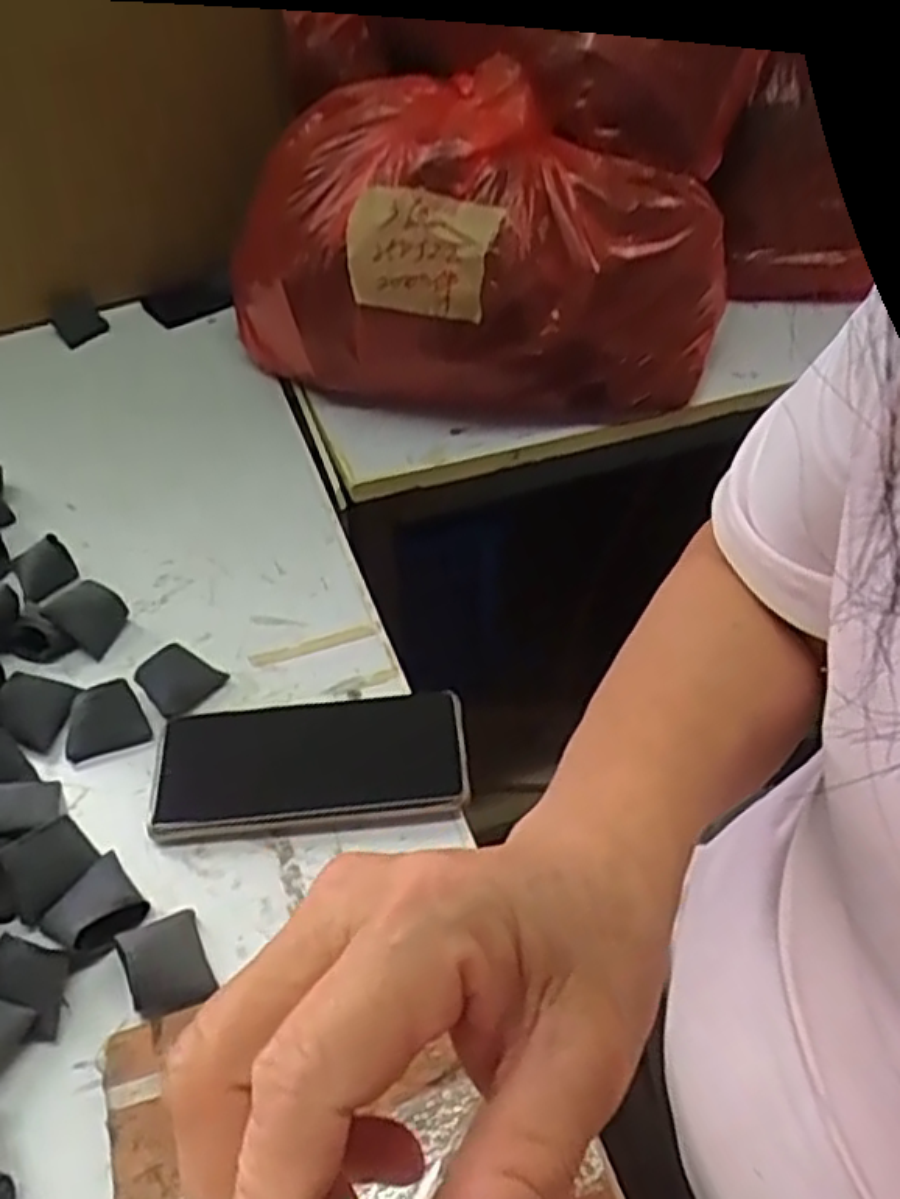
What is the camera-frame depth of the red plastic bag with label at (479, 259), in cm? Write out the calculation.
Edges: (238, 241), (724, 241)
Physical span across the line of sight ≈ 34.6 cm
Span in pixels = 724 - 238 = 486 px
Focal length ≈ 930 px
Distance = focal length · physical span / span in pixels = 930 · 34.6 / 486 = 66.2 cm
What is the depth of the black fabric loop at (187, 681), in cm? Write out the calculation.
Edges: (164, 718), (224, 672)
Physical span across the line of sight ≈ 4.3 cm
Span in pixels = √((224 - 164)² + (718 - 672)²) = 76 px
Distance = focal length · physical span / span in pixels = 930 · 4.3 / 76 = 52.6 cm
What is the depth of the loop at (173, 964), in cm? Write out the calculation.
Edges: (152, 921), (180, 1010)
Physical span across the line of sight ≈ 4.2 cm
Span in pixels = √((180 - 152)² + (1010 - 921)²) = 93 px
Distance = focal length · physical span / span in pixels = 930 · 4.2 / 93 = 42.0 cm
